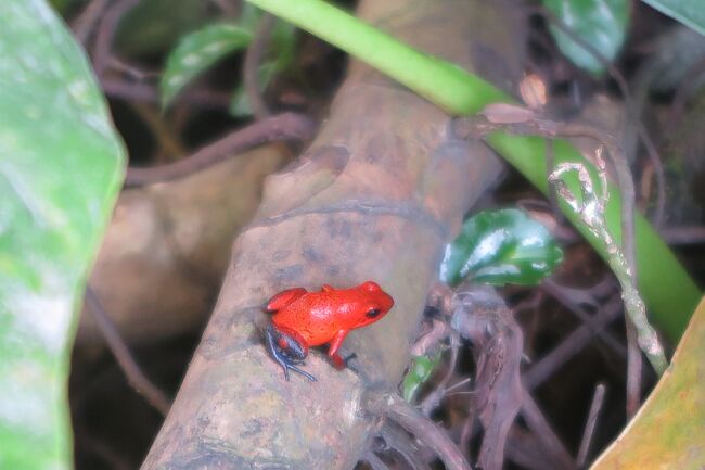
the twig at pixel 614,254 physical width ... 4 mm
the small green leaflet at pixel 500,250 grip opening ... 14 mm
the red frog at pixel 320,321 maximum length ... 21 mm
